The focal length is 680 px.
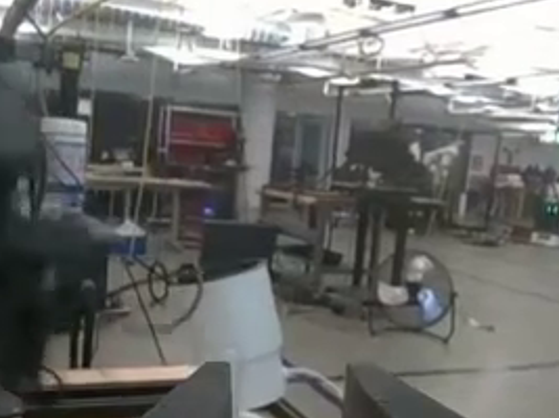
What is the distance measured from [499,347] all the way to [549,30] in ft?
8.34

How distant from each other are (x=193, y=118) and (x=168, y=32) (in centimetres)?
64.1

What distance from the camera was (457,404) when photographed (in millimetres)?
3340

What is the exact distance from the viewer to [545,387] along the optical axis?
12.193 ft

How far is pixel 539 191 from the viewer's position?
5510mm

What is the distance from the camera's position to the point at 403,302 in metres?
4.79

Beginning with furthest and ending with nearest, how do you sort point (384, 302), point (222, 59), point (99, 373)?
point (222, 59), point (384, 302), point (99, 373)

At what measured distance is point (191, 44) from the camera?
511.7 centimetres

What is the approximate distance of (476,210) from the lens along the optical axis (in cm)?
548.8

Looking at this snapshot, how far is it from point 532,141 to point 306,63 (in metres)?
1.86

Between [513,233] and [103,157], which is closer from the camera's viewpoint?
[103,157]

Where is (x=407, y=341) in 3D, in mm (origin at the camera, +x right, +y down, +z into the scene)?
(794, 839, 4301)

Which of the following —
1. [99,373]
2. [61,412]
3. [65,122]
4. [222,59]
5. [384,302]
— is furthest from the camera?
[222,59]

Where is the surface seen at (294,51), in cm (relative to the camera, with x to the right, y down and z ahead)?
(9.7, -119.1, 532.6)

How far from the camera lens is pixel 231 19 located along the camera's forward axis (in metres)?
5.18

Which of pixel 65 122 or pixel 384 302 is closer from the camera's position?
pixel 65 122

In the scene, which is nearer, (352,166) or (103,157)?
(103,157)

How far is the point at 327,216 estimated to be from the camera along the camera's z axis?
209.44 inches

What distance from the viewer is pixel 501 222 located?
551.1 cm

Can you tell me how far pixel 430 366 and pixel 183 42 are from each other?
2.90 m

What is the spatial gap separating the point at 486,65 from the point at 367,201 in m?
1.39

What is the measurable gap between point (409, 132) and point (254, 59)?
132.1 cm

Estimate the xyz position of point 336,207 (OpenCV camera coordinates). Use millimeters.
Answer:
(423, 0, 5328)
